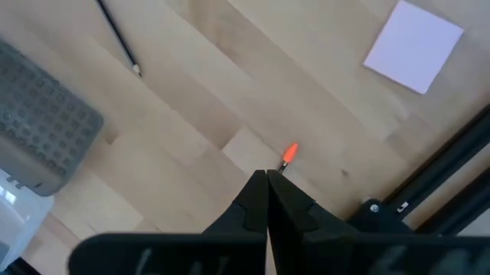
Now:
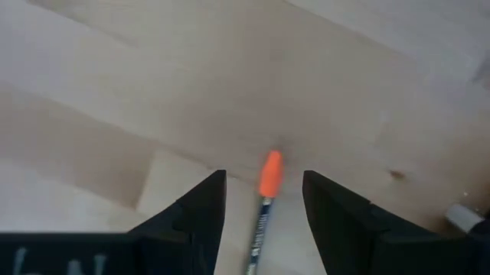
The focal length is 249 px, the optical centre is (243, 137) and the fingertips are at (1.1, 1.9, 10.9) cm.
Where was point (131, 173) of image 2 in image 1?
[223, 130]
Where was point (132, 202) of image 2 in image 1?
[220, 145]
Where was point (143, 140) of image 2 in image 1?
[238, 118]
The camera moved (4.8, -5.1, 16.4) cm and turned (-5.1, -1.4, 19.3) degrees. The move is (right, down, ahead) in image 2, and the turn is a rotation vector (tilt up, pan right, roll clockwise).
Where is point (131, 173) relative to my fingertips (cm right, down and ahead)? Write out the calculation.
Match in image 1: (223, 130)
Lens distortion: small
Without the rotation = (223, 130) rotated by (5.1, 1.4, -19.3) degrees = (224, 114)
Parallax in x = 224 − 131 = 93 px
Pixels from centre = 224 − 243 = -19 px
Depth = (focal length × move right − pixels from centre × move ahead) / parallax = (249 × 4.8 − (-19) × 16.4) / 93 = (1195.2 − (-311.6)) / 93 = 1506.8 / 93 = 16.2 cm
Right of the camera = (x − centre x) × depth / focal length = (131 − 243) × 16.2 / 249 = -7.3 cm
Down from the camera = (y − centre y) × depth / focal length = (173 − 137) × 16.2 / 249 = 2.3 cm
From the fingertips = (right, down, depth) − fingertips = (-7.3, 2.3, 16.2) − (1.1, 1.9, 10.9) = (-8.4, 0.4, 5.3) cm
Would closing now pinch that exact spot? no
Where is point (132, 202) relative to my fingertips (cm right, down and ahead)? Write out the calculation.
Match in image 1: (220, 145)
Lens distortion: small
Without the rotation = (220, 145) rotated by (5.1, 1.4, -19.3) degrees = (226, 129)
Parallax in x = 226 − 132 = 94 px
Pixels from centre = 226 − 243 = -17 px
Depth = (focal length × move right − pixels from centre × move ahead) / parallax = (249 × 4.8 − (-17) × 16.4) / 94 = (1195.2 − (-278.8)) / 94 = 1474 / 94 = 15.7 cm
Right of the camera = (x − centre x) × depth / focal length = (132 − 243) × 15.7 / 249 = -7.0 cm
Down from the camera = (y − centre y) × depth / focal length = (202 − 137) × 15.7 / 249 = 4.1 cm
From the fingertips = (right, down, depth) − fingertips = (-7.0, 4.1, 15.7) − (1.1, 1.9, 10.9) = (-8.1, 2.2, 4.8) cm
Would closing now pinch that exact spot? no
